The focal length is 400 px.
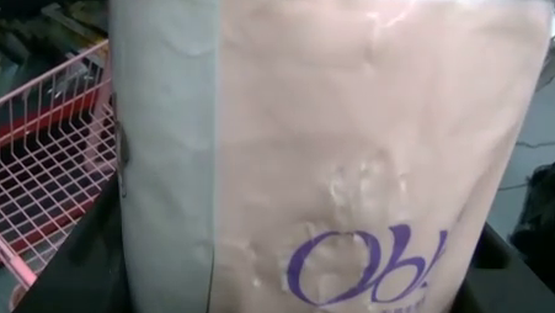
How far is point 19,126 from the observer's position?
81.6cm

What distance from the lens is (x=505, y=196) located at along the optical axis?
6.426 feet

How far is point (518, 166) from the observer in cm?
213.3

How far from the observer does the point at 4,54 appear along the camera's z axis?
0.83 meters
